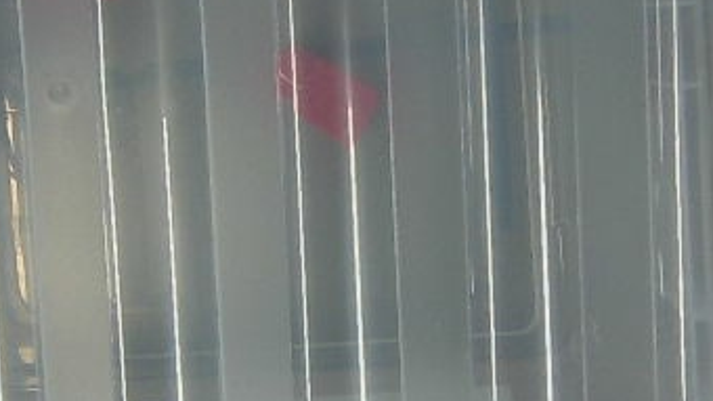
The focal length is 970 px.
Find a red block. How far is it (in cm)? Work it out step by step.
Pixel: (332, 99)
Edge pixels: (277, 67), (367, 121)
Size in the image = sqrt((367 - 277)**2 + (121 - 67)**2) = 105 px
Actual size ~ 3.4 cm
Distance = focal length * actual size / size in the image = 970 * 3.4 / 105 = 31.4 cm
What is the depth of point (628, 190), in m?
0.318
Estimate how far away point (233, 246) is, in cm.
31.8
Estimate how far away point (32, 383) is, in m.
0.322
